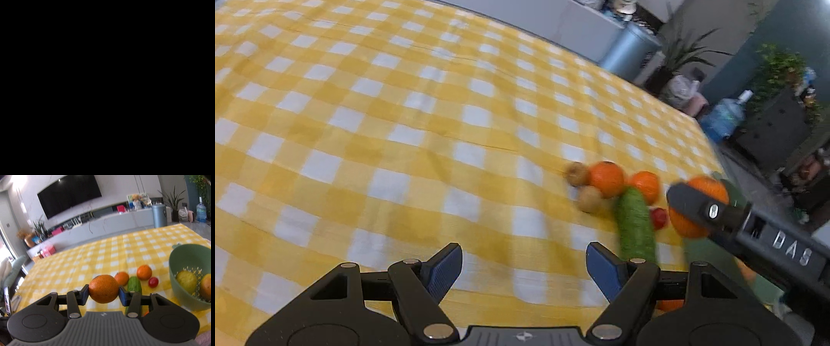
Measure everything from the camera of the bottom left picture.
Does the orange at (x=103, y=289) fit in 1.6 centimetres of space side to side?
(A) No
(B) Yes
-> A
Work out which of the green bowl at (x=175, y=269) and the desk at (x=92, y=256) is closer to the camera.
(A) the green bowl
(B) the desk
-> A
